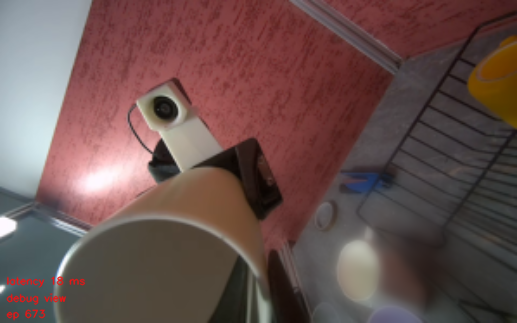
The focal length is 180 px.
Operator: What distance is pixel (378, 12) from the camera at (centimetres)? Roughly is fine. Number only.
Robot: 50
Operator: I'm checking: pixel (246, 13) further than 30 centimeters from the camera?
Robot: Yes
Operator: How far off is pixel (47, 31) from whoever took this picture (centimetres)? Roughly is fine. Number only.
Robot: 56
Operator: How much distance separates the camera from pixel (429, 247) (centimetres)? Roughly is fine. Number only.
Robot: 30
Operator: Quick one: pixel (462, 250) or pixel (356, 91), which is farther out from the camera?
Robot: pixel (356, 91)
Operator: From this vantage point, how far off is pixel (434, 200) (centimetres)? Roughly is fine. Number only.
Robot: 33
